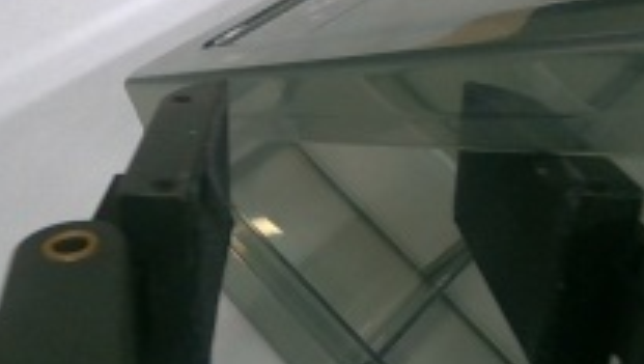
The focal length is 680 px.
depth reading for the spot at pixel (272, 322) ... 166 mm.
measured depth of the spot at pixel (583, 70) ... 76 mm.
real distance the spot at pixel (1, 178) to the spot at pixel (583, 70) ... 147 mm.
